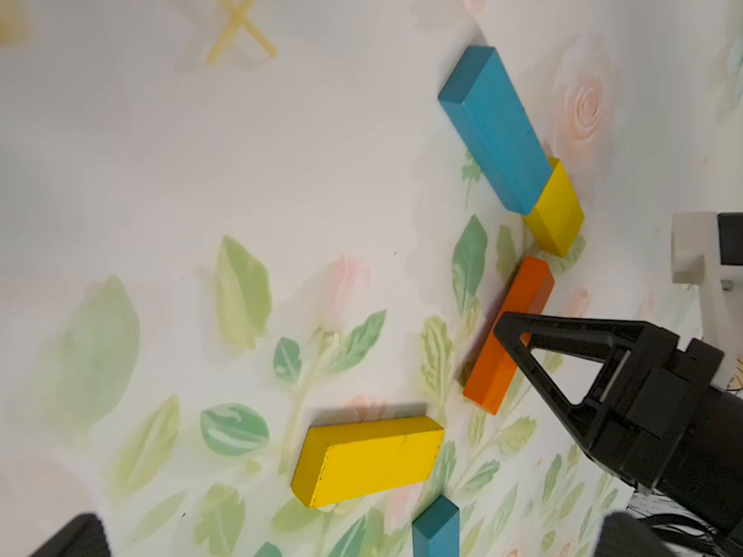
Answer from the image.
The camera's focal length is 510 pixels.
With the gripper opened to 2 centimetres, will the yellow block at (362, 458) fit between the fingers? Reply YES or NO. NO
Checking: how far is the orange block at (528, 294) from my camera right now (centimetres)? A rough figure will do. 30
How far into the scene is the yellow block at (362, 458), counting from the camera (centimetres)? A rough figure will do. 24
